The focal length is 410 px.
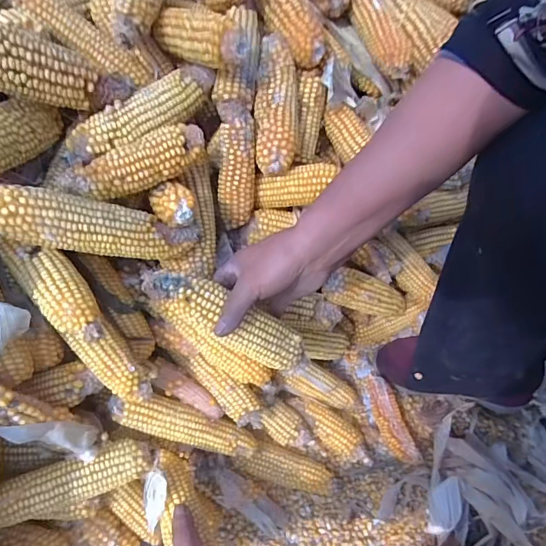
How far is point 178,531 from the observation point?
1.169 feet

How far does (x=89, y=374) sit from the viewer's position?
42.8 cm

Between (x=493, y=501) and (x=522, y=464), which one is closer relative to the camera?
(x=493, y=501)

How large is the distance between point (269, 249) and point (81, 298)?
0.17 m

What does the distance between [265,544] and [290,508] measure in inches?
2.33

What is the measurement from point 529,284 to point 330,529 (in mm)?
402

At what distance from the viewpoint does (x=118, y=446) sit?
0.43 m

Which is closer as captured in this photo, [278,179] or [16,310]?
[16,310]

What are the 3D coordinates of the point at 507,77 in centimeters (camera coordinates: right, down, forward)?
(16.6, -13.1, 33.1)

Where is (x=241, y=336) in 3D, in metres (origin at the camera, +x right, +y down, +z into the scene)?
(-0.032, 0.068, 0.403)

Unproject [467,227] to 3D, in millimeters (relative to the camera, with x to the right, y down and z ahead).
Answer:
(183, -36, 409)

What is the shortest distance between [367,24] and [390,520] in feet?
2.13

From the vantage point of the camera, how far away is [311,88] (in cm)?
54.8

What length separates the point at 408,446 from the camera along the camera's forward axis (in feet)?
1.86

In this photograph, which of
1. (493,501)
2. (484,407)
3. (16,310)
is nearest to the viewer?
(16,310)

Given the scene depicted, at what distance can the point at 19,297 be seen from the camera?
40.6 cm

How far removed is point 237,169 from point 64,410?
1.067 ft

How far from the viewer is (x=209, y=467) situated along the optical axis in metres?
0.54

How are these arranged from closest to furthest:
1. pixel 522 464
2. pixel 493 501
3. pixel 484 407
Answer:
pixel 493 501
pixel 522 464
pixel 484 407

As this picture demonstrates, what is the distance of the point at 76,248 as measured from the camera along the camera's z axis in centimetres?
39.2

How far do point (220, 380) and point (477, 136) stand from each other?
36.6cm

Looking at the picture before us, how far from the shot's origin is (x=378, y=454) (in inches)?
23.55
